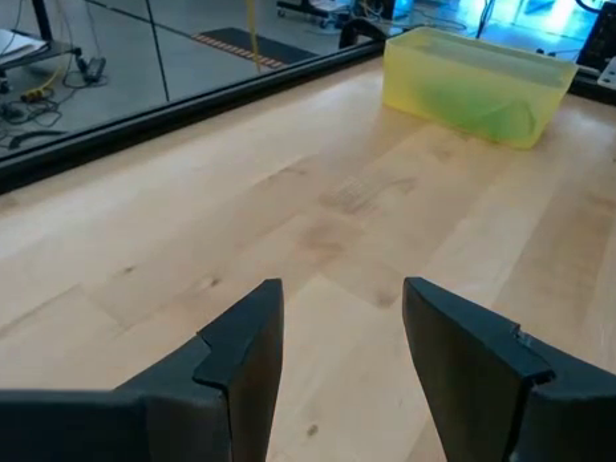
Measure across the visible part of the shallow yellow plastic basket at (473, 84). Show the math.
Real size ≈ 17.5 cm
Edge pixels: (383, 65), (556, 108)
Apparent size = √((556 − 383)² + (108 − 65)²) = 178 px
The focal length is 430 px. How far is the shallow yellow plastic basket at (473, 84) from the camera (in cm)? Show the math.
Depth = focal length × real size ÷ apparent size = 430 × 17.5 ÷ 178 = 42.3 cm
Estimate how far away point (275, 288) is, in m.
0.10
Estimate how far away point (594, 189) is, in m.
0.38
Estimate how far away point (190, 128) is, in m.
0.40
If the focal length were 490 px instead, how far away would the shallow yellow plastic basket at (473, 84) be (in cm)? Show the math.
Depth = focal length × real size ÷ apparent size = 490 × 17.5 ÷ 178 = 48.2 cm
